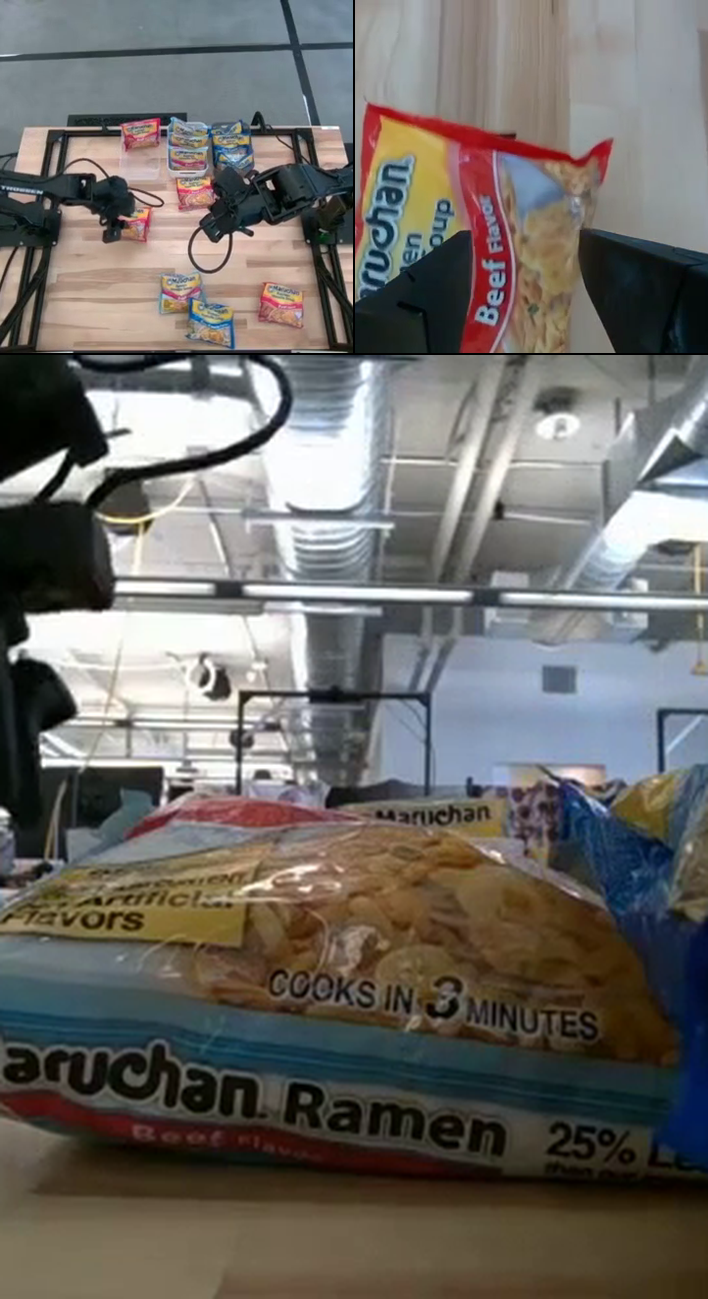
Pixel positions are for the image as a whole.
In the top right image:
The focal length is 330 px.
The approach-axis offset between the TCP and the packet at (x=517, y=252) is 2.6 centimeters.
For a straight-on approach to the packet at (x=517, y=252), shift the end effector 0.1 centimeters to the left and 1.7 centimeters down.
